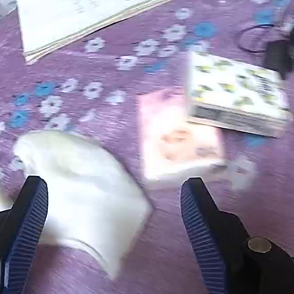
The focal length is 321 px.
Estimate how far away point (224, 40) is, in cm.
28.4
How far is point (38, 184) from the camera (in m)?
0.109
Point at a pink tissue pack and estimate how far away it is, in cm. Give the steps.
Position in the image: (177, 141)
Edges: (138, 139), (220, 129)
Size in pixels = sqrt((220 - 138)**2 + (139 - 129)**2) = 83 px
True size ~ 5.5 cm
Depth = focal length * true size / size in pixels = 321 * 5.5 / 83 = 21.3 cm
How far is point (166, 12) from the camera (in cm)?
34.6
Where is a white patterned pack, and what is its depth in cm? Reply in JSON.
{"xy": [237, 92], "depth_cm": 19.3}
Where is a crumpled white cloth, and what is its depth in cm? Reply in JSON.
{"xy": [87, 198], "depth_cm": 19.9}
